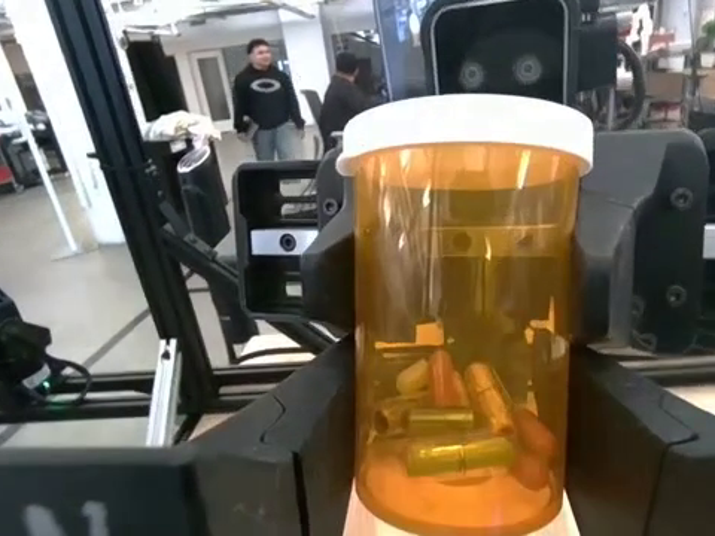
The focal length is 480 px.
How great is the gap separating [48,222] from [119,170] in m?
5.41

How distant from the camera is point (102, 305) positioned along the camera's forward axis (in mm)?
3143

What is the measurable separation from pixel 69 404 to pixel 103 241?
3835 mm

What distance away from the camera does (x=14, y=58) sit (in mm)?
4057

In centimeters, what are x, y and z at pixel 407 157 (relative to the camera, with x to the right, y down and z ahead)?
(0.9, -1.9, 8.4)

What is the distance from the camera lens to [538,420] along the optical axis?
0.08 m

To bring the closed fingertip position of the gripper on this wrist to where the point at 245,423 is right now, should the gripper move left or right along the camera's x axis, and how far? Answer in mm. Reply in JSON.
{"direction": "left", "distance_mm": 36}

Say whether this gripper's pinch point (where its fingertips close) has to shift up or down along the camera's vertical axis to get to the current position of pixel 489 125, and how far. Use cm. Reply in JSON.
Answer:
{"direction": "up", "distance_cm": 4.2}

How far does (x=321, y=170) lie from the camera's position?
0.540 feet

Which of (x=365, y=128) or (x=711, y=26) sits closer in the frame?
(x=365, y=128)

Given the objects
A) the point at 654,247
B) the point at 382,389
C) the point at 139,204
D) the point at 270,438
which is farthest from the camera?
the point at 139,204

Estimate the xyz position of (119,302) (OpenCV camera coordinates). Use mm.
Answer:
(-1465, 218, 3124)

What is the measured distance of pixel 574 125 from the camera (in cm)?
8.0

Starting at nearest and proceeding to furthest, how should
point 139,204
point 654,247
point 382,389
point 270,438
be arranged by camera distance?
1. point 270,438
2. point 382,389
3. point 654,247
4. point 139,204

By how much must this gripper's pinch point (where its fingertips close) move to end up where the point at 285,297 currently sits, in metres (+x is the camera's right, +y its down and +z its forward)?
(-0.046, -0.009, 0.070)

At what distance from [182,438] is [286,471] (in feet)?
1.85

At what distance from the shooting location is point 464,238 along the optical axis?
81 mm

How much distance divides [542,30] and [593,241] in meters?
0.10

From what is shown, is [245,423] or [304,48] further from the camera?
[304,48]

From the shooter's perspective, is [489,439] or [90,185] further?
[90,185]

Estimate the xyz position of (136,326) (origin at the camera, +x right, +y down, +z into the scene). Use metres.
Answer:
(-1.212, 0.325, 2.768)

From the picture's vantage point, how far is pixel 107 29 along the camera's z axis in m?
0.45

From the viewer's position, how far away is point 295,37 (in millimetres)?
4226

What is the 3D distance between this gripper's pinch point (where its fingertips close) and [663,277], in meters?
0.06

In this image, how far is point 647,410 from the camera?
0.07m

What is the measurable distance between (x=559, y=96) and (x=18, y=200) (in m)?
5.92

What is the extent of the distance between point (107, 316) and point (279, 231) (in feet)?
10.34
